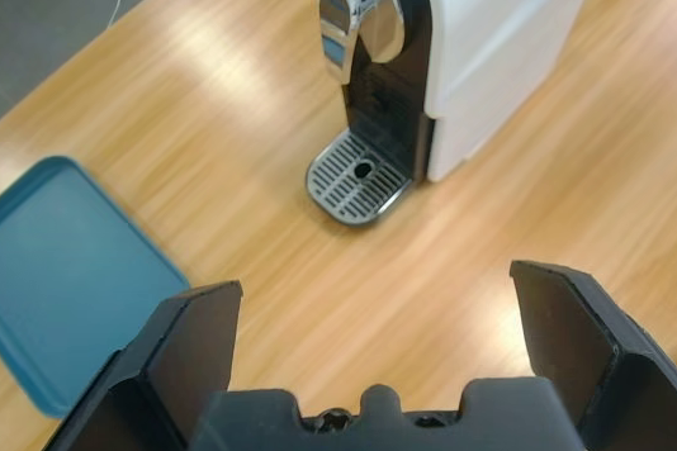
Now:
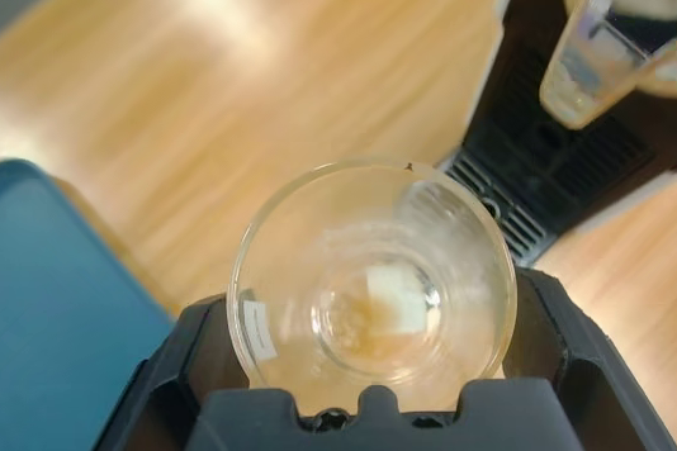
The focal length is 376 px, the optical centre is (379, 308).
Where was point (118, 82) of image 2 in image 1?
[129, 105]
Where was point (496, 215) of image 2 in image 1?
[371, 170]
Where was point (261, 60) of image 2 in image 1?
[224, 85]
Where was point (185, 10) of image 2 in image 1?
[174, 57]
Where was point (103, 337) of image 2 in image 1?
[116, 267]
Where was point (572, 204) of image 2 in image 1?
[409, 152]
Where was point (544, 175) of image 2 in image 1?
[390, 136]
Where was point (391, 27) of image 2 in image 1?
[311, 59]
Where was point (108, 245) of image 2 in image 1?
[121, 208]
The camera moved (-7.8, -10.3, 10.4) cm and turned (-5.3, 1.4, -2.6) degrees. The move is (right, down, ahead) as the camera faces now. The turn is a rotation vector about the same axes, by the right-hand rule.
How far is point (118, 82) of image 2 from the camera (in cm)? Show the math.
In image 1: (129, 105)
Lens distortion: small
Corrected for the turn = (129, 105) rotated by (5.3, -1.4, 2.6) degrees = (111, 41)
Shift in y = 41 - 82 = -41 px
Pixels from centre = 41 - 308 = -267 px
Depth = (focal length · move down - pixels from centre · move ahead) / shift = (376 · (-10.3) - (-267) · 10.4) / (-41) = (-3872.8 - (-2776.8)) / (-41) = -1096 / (-41) = 26.7 cm
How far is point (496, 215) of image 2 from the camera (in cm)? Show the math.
In image 1: (371, 170)
Lens distortion: small
Corrected for the turn = (371, 170) rotated by (5.3, -1.4, 2.6) degrees = (369, 128)
Shift in x = 369 - 496 = -127 px
Pixels from centre = 369 - 379 = -10 px
Depth = (focal length · move right - pixels from centre · move ahead) / shift = (376 · (-7.8) - (-10) · 10.4) / (-127) = (-2932.8 - (-104)) / (-127) = -2828.8 / (-127) = 22.3 cm
